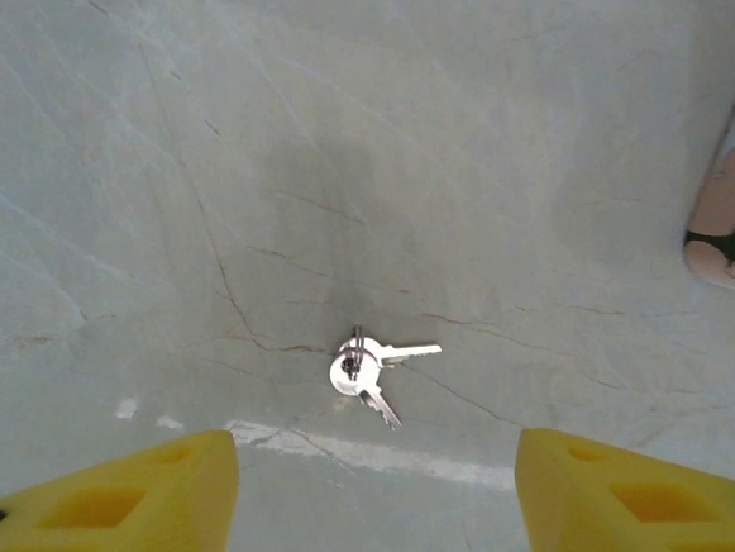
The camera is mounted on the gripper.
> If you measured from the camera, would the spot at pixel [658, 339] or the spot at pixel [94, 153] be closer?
the spot at pixel [94, 153]
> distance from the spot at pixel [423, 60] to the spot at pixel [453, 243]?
51 mm
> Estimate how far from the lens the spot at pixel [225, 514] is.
88 mm
